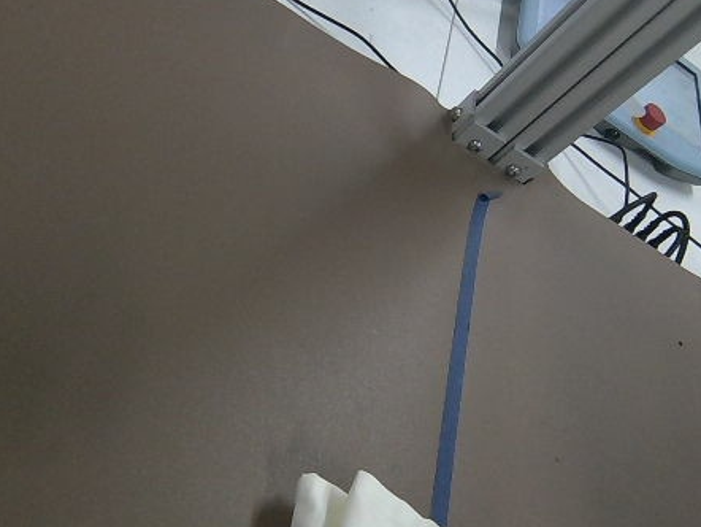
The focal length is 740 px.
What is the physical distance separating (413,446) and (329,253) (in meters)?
0.11

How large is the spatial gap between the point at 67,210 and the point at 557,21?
0.29 m

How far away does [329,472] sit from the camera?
331mm

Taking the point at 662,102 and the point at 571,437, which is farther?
the point at 662,102

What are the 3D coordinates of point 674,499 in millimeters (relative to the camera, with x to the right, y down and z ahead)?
(196, 143, 446)

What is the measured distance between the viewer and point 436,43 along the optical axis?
74.8 cm

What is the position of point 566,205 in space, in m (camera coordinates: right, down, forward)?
(0.157, -0.042, 0.535)

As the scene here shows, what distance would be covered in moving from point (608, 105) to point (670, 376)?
0.632ft

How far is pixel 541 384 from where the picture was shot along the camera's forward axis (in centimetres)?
43.2

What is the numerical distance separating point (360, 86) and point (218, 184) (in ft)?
0.47

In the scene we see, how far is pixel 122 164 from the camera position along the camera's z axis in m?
0.35

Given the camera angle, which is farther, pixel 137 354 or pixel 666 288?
pixel 666 288

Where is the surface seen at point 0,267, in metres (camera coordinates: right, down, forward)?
(-0.141, 0.002, 0.298)

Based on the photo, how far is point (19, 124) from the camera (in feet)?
1.09

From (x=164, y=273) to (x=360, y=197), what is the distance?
13.5 cm

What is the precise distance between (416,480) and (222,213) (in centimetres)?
16.1

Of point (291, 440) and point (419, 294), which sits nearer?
point (291, 440)

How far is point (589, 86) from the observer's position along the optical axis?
0.44m

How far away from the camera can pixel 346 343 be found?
0.37m

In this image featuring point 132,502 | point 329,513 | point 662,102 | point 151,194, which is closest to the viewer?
point 132,502

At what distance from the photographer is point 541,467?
40.1 centimetres

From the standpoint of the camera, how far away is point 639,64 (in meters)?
0.42

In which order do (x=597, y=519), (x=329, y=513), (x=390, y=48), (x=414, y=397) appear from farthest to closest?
1. (x=390, y=48)
2. (x=597, y=519)
3. (x=414, y=397)
4. (x=329, y=513)
